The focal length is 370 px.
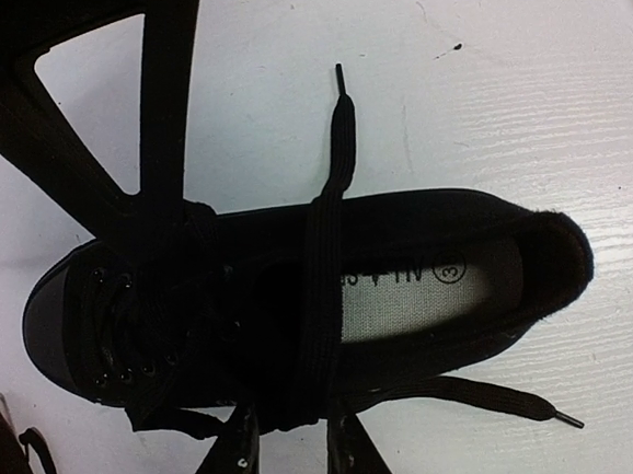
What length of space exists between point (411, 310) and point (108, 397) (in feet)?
0.44

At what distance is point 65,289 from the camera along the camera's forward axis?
14.8 centimetres

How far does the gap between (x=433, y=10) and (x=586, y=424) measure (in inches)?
8.42

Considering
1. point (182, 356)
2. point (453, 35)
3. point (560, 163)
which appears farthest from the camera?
point (453, 35)

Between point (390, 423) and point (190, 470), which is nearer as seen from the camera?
point (390, 423)

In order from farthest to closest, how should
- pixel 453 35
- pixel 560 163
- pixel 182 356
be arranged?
1. pixel 453 35
2. pixel 560 163
3. pixel 182 356

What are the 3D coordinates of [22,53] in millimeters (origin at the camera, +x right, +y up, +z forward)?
(-61, 38, 54)

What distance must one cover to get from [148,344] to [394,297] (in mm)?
94

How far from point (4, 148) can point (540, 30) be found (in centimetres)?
22.1

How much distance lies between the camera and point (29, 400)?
0.21 m

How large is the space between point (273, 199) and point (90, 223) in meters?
0.10

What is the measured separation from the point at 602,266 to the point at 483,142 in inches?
3.06

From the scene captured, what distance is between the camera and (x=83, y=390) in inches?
5.55

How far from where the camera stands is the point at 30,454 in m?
0.20

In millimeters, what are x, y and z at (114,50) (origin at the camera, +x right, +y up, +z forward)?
(-150, 139, 226)

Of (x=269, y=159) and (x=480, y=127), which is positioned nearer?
(x=480, y=127)

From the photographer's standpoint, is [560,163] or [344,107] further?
[344,107]

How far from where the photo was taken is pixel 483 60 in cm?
15.5

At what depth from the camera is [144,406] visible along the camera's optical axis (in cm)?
13.4

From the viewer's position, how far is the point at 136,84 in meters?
0.21

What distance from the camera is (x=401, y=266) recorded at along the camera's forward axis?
0.14m

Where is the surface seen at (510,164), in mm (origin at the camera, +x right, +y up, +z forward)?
(86, 31, 147)

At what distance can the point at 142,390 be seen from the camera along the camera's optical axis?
133 mm
